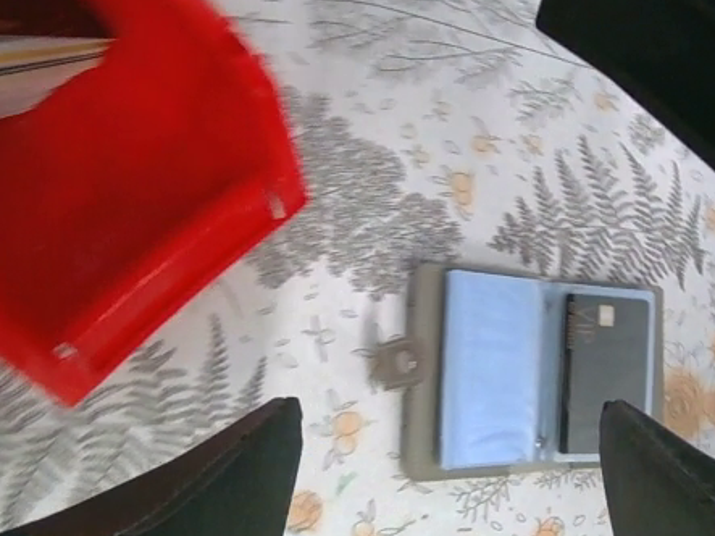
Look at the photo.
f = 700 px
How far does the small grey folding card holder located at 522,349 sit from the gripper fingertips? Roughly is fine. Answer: Roughly 21 centimeters.
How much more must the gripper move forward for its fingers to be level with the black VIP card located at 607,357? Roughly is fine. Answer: 15 centimeters.
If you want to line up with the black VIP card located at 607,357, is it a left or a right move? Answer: Right, no doubt.
